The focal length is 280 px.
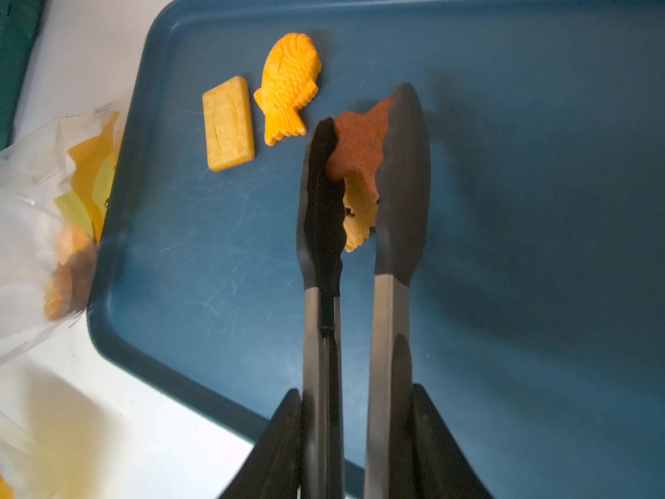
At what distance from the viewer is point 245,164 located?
0.20m

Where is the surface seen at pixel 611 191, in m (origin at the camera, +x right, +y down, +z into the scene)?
(0.130, -0.025, 0.121)

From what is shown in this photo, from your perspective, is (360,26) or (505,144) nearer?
(505,144)

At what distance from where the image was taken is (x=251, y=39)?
0.20 metres

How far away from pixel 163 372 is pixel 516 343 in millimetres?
230

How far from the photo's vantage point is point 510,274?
135 mm

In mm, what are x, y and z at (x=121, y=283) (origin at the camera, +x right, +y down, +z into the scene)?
(-167, 25, 235)

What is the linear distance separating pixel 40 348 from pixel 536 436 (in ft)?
1.27

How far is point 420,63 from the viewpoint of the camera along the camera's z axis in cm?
15.8

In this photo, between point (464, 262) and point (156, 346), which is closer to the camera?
point (464, 262)

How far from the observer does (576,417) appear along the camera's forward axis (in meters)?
0.12

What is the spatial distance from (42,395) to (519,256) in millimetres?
392

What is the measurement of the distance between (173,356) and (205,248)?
0.251 ft

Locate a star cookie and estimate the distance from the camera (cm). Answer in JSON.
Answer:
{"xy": [359, 142], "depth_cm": 12.8}

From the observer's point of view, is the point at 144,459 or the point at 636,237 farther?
the point at 144,459

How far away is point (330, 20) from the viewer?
0.18 metres

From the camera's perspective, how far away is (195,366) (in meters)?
0.20

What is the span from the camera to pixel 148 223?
22.7 cm
